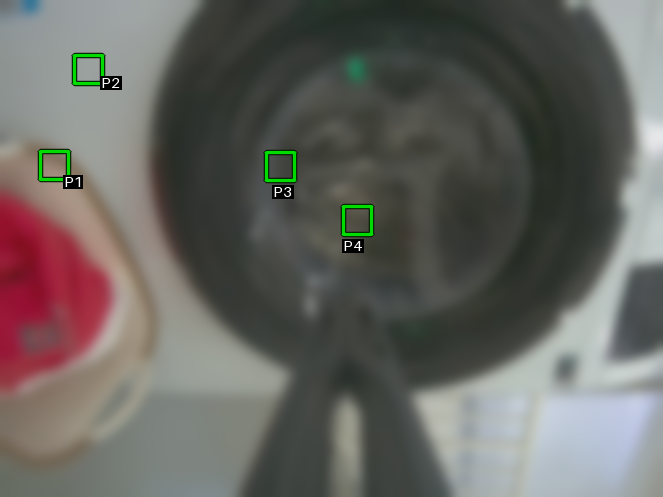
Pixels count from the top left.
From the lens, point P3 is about 39.6 cm away.
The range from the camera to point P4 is 42.1 cm.
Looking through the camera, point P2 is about 35.0 cm away.
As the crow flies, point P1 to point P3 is 20.7 cm.
